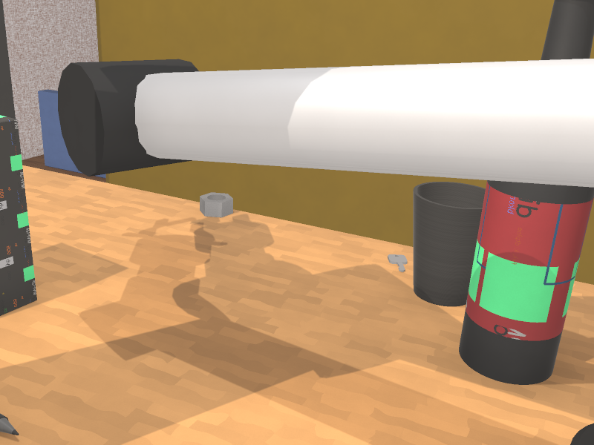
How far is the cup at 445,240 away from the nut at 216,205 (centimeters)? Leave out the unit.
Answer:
33
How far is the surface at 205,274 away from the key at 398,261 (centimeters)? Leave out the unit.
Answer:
21
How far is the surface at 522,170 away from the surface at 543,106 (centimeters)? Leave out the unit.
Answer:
3
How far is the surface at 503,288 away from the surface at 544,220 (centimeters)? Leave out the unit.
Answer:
6
